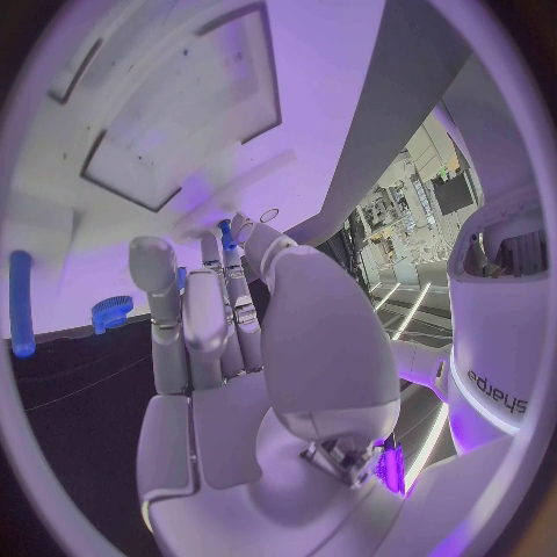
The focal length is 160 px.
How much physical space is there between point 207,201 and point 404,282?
4786 mm

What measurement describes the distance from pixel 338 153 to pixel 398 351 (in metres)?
0.48

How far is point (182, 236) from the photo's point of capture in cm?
11.9

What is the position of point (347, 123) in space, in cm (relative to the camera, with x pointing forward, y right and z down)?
(9.0, 5.7, -9.5)

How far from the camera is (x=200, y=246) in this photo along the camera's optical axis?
0.15m

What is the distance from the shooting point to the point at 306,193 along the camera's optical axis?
16.9cm

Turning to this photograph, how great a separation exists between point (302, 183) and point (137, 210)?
14.1 centimetres

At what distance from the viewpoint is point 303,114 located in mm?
71

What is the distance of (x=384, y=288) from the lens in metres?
3.87

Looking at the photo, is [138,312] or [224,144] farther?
[138,312]

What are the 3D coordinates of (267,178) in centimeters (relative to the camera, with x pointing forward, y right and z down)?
(11.1, -0.4, -6.1)

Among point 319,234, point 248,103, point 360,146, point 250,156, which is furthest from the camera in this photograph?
point 319,234

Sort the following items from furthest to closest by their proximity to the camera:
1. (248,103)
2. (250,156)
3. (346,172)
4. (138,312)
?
(138,312), (346,172), (250,156), (248,103)

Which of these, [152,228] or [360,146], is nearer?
[152,228]

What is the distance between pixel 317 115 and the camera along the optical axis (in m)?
0.07

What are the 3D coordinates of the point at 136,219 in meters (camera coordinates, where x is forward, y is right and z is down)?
(0.075, -0.088, -0.030)

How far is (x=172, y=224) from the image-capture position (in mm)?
100

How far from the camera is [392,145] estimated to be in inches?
5.53

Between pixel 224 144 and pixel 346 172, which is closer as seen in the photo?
pixel 224 144

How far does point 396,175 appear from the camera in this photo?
5.444ft

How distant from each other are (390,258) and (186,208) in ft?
12.29

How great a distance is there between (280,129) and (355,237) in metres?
0.66

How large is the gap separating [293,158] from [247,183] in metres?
0.04
